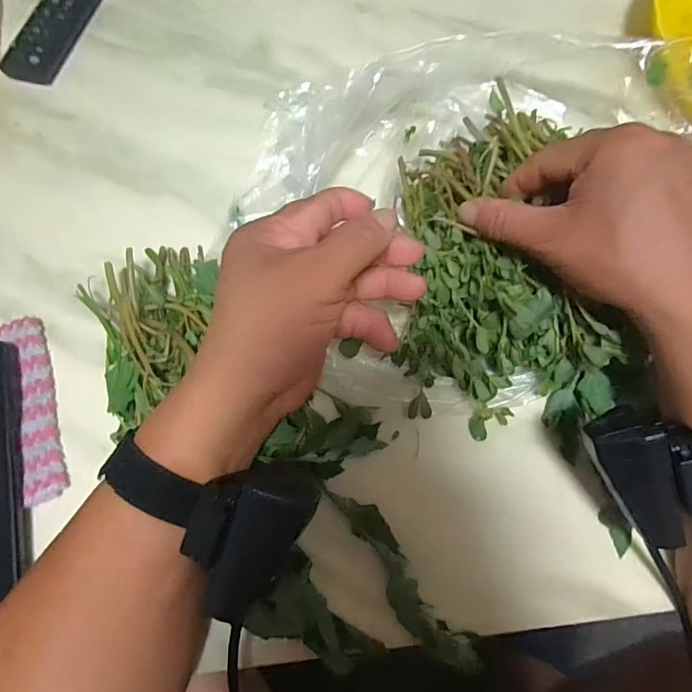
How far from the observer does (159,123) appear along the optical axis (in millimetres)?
387

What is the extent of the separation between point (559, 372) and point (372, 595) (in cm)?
17.8

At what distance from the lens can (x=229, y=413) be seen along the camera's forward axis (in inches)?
8.10

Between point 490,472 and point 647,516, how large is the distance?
0.275 feet

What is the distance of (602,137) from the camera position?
25.2 cm

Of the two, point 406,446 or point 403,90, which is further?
point 403,90

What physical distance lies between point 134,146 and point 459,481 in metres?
0.36

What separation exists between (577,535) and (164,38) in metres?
0.52

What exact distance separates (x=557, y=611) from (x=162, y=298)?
317mm

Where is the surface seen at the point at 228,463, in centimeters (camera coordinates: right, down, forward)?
(-5.8, 5.8, 21.7)

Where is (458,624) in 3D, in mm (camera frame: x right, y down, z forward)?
(66, 166, 272)

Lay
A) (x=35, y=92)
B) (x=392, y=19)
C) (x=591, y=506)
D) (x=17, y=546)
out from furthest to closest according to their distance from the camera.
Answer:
(x=392, y=19)
(x=35, y=92)
(x=591, y=506)
(x=17, y=546)

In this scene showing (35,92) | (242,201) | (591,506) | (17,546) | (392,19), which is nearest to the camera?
(17,546)

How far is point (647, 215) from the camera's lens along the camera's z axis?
9.17 inches

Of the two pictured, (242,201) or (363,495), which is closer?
(363,495)

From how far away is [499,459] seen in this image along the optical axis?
30.0 centimetres

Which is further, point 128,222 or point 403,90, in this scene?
point 403,90

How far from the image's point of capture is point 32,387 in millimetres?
292

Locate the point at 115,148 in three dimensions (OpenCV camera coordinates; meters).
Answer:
(-0.193, -0.164, 0.375)

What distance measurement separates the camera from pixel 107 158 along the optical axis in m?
0.37

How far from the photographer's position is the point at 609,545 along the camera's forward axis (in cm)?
28.4

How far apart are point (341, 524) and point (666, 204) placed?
0.24 meters

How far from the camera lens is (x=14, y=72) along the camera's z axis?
0.39 m
